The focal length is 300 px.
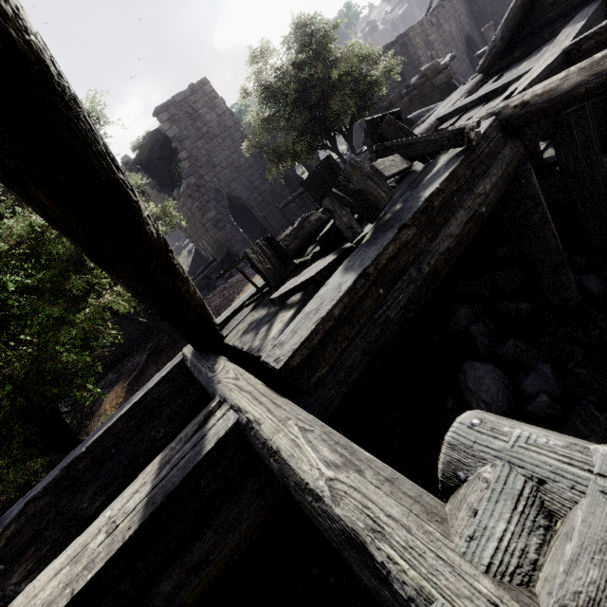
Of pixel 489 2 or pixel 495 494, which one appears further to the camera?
pixel 489 2

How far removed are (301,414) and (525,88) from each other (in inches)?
212

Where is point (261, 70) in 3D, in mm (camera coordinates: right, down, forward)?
(-1784, -9842, 12828)

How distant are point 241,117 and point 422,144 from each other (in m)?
46.0

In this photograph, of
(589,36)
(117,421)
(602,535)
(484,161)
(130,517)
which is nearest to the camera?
(602,535)

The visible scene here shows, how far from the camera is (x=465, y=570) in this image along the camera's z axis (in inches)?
33.9

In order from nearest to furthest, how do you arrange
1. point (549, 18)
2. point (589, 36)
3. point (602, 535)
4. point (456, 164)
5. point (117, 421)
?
point (602, 535) < point (456, 164) < point (117, 421) < point (589, 36) < point (549, 18)

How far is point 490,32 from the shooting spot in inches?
768

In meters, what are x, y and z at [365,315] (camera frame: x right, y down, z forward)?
(0.59, 0.11, 2.87)

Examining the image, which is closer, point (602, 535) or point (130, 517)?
point (602, 535)

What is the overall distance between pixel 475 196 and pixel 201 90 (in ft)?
66.0

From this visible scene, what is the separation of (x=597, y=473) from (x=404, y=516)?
22.9 inches

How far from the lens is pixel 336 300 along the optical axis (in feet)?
8.87

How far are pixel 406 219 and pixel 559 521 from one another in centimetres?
269

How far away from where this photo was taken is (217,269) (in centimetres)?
1955

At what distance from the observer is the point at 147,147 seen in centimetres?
1773

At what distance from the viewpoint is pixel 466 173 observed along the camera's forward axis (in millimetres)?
3539

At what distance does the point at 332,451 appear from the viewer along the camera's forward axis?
1.49 metres

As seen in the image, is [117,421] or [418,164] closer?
[117,421]

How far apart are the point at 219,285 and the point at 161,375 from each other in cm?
1306

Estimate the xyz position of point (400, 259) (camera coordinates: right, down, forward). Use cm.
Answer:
(99, -45, 308)

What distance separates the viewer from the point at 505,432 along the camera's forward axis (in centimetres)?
108

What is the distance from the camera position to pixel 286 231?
17.3 metres
